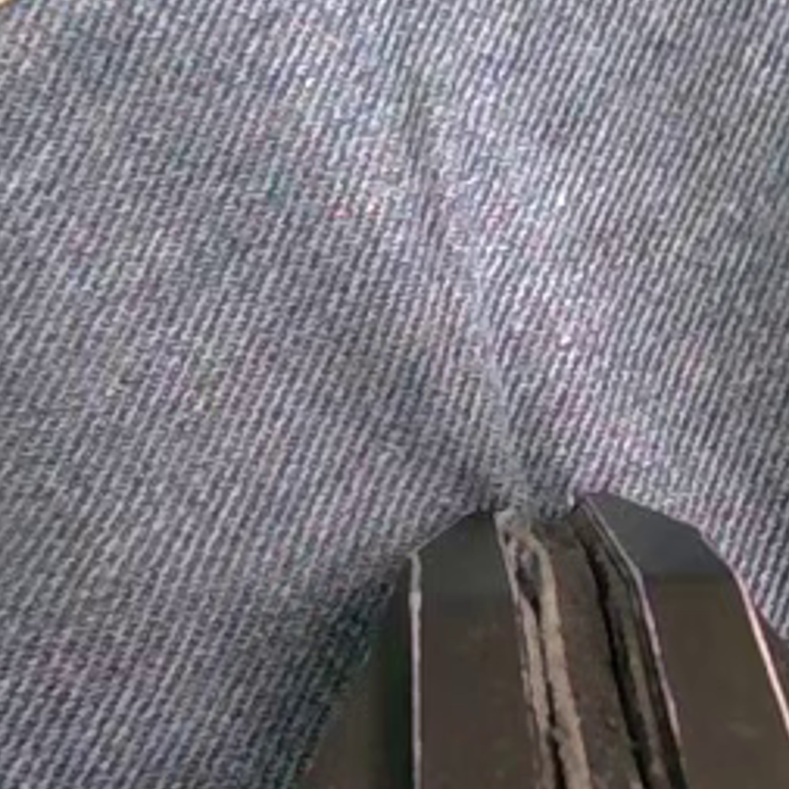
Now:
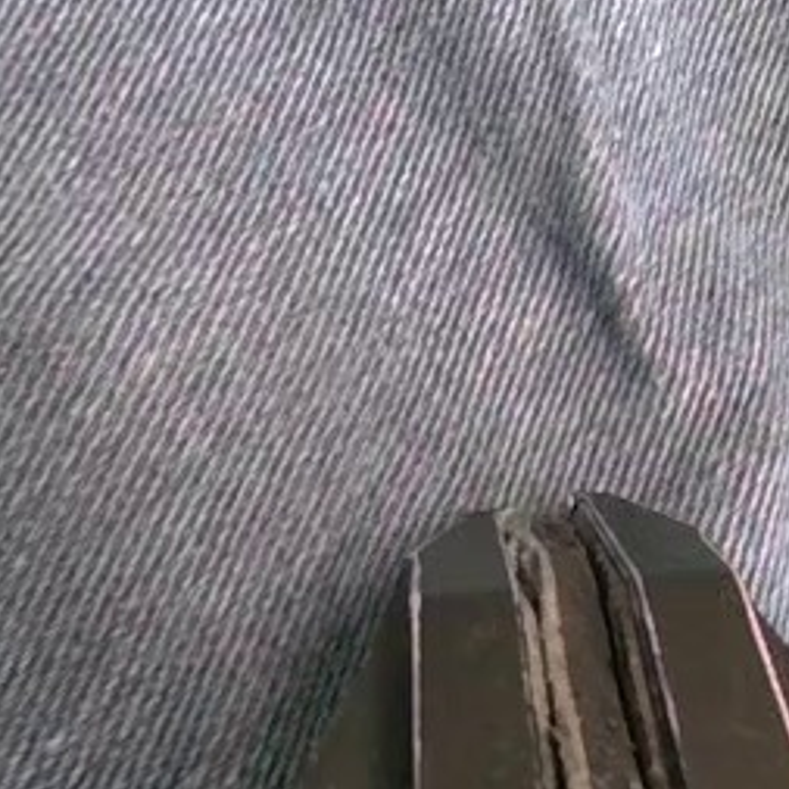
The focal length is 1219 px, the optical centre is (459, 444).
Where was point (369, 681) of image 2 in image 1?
on the gripper
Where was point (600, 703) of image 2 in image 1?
on the gripper
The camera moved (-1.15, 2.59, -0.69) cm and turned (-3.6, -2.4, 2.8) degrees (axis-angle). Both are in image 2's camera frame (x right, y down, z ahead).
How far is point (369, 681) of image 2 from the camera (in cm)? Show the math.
Same point in image 1: it moves with the camera, so can't triangulate
Depth ≈ 7.0 cm
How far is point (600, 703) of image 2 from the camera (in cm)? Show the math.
Same point in image 1: it moves with the camera, so can't triangulate
Depth ≈ 7.0 cm
